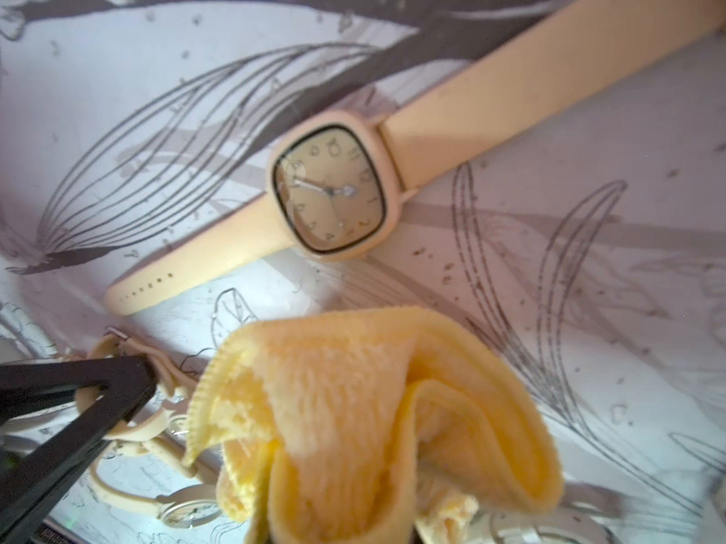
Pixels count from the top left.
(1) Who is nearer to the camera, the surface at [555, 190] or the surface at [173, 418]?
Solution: surface at [555, 190]
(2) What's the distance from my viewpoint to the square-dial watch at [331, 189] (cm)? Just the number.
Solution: 7.7
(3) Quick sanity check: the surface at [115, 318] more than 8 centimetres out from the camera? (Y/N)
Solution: Y
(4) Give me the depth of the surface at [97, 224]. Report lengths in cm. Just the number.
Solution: 11.9
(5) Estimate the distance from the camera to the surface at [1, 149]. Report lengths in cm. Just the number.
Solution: 11.9
